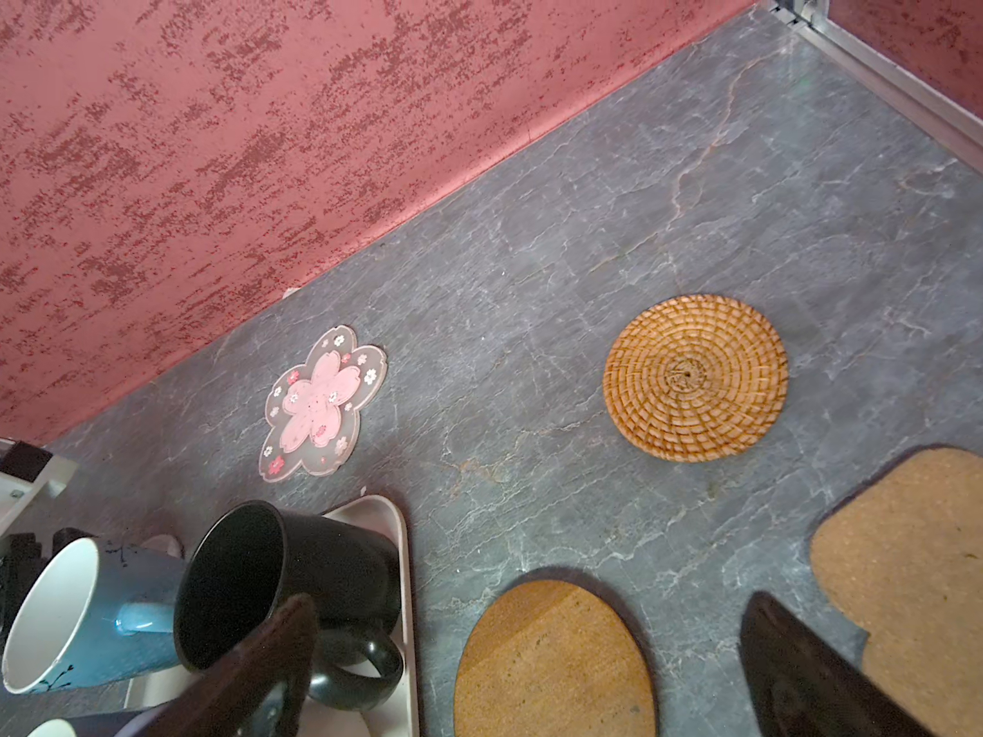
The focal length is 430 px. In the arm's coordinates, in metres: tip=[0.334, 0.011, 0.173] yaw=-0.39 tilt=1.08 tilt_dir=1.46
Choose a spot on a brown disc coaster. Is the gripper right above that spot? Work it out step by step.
Brown disc coaster: at (553, 674)
Spot straight below the gripper: (669, 649)
Error right in the picture ≈ -0.057 m
Error up in the picture ≈ -0.011 m
Picture right, in the arm's axes = (cos(yaw), sin(yaw)) = (cos(-0.39), sin(-0.39)) = (0.925, -0.380)
Picture up, in the arm's axes = (-sin(yaw), cos(yaw)) = (0.380, 0.925)
Move = error right × picture right + error up × picture up = -0.057 × (0.925, -0.380) + (-0.011) × (0.380, 0.925) = (-0.057, 0.011) m
New position = tip + move = (0.334, 0.011) + (-0.057, 0.011) = (0.277, 0.022) m
Length of the move = √((-0.057)² + 0.011²) = 0.058 m
Lined up (within 0.02 m)? 0.058 ≥ 0.02, so no
